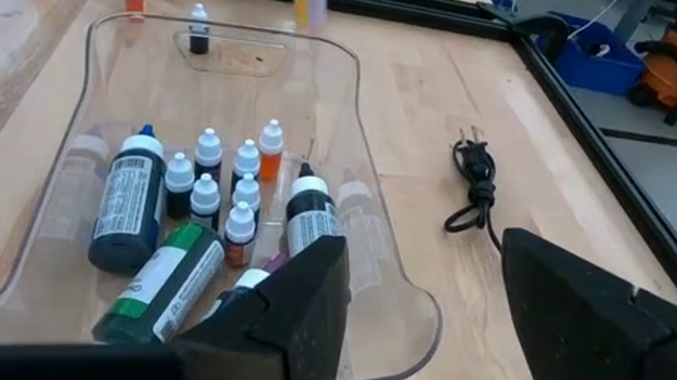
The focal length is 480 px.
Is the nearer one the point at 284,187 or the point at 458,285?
the point at 458,285

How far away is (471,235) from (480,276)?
4.1cm

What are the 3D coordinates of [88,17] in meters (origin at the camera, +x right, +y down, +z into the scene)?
(-0.243, -0.169, 0.481)

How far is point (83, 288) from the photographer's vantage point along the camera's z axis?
0.285 metres

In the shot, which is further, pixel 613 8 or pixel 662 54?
pixel 613 8

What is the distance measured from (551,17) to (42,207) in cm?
64.5

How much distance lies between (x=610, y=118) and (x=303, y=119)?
94.89 inches

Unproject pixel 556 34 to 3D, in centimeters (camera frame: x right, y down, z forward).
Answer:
(31.7, -22.6, 66.4)

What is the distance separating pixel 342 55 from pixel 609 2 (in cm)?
376.1

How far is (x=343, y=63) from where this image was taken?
52.5 cm

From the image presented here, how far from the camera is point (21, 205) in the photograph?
0.316m

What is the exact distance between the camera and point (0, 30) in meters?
0.436

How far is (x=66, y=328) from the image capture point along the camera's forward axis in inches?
10.52

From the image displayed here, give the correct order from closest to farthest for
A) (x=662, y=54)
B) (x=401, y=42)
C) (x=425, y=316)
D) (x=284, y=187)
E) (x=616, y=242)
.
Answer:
(x=425, y=316) < (x=284, y=187) < (x=616, y=242) < (x=401, y=42) < (x=662, y=54)

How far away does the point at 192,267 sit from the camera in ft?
0.891

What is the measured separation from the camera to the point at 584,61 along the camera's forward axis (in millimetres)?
2389

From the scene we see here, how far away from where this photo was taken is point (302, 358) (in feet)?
0.223

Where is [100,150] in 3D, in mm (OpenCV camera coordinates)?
(-171, -29, 361)

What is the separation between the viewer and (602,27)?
256.6cm

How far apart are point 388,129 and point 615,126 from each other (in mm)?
2297

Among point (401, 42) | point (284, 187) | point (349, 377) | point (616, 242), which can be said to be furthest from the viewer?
point (401, 42)

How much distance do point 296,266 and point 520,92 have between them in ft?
1.811
